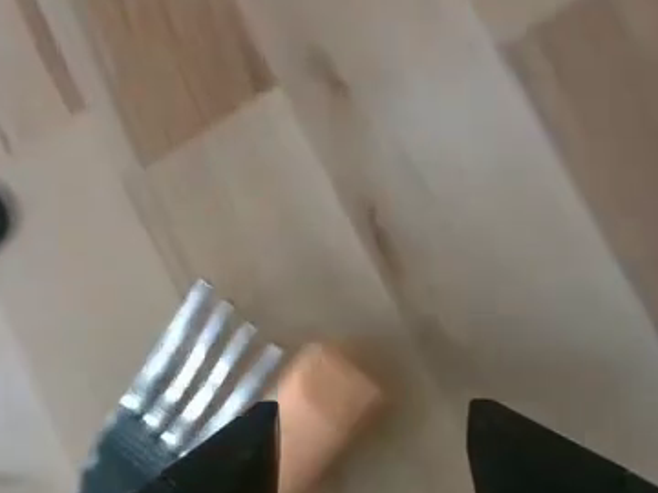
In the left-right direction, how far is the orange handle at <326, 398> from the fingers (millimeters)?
10mm left.

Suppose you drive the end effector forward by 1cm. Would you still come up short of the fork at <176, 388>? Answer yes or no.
Yes.

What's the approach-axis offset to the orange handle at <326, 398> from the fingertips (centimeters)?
1.2cm.

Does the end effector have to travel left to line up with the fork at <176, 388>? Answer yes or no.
Yes.

